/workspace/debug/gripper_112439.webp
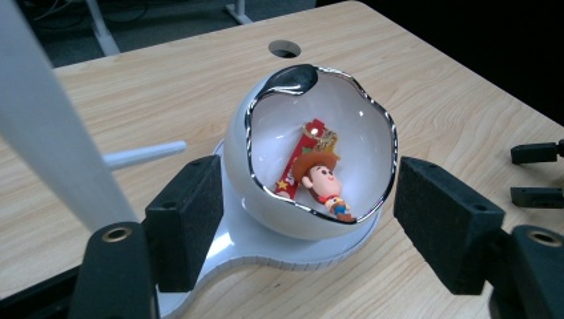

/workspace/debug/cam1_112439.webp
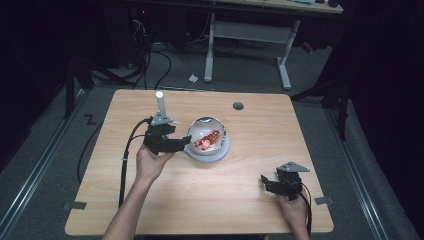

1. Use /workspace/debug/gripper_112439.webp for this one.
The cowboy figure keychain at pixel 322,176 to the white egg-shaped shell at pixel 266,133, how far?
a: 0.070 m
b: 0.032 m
a
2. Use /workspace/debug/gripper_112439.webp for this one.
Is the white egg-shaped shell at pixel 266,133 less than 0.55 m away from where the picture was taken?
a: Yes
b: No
a
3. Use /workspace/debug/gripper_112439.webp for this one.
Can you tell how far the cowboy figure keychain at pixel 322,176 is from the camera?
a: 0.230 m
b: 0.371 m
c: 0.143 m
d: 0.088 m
a
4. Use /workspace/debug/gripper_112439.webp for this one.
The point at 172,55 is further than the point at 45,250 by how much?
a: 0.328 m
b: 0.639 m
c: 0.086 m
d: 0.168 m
d
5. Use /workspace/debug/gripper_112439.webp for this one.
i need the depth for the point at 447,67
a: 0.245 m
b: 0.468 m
b
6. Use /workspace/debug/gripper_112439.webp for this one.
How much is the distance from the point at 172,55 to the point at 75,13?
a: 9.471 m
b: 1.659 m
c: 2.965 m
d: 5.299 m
b
